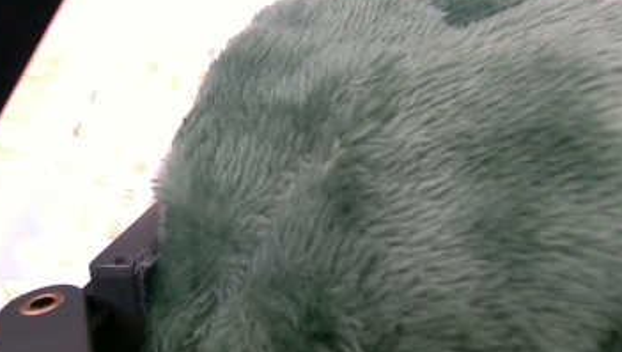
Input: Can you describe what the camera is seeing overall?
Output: A fuzzy green item fills most of the view, very close to the camera. Dark gripper parts, one with a brass-colored ring, show at the lower left. Behind them is a bright, washed-out pale surface with faint markings.
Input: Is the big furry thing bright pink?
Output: No, the furry thing is green.
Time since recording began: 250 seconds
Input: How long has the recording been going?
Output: 250 seconds
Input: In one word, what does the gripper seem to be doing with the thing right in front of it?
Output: Grasping
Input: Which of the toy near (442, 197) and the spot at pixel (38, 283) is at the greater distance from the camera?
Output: the spot at pixel (38, 283)
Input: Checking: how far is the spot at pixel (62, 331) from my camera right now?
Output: approx. 2.6 inches
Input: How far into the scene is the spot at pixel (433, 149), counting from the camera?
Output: approx. 2.5 inches
